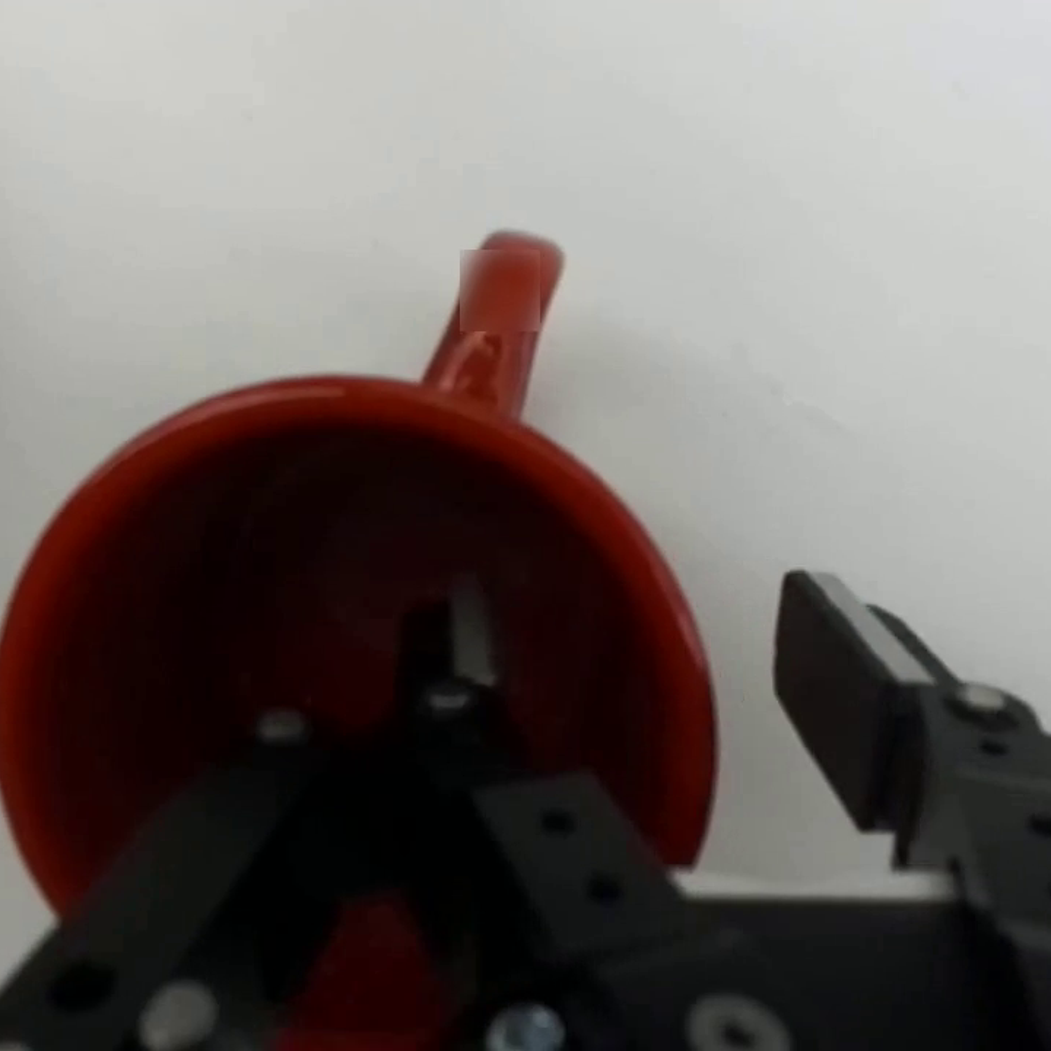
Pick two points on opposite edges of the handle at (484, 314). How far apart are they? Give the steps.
Physical size ≈ 1.5 cm
Edge pixels: (455, 304), (538, 332)
Size in the image = sqrt((538 - 455)^2 + (332 - 304)^2) = 88 px
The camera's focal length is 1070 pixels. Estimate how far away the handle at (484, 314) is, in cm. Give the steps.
Depth = focal length * physical size / size in the image = 1070 * 1.5 / 88 = 18.2 cm
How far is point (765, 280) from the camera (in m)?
0.201
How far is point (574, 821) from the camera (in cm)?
9.6
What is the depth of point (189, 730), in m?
0.198
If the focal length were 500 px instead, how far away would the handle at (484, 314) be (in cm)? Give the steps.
Depth = focal length * physical size / size in the image = 500 * 1.5 / 88 = 8.5 cm
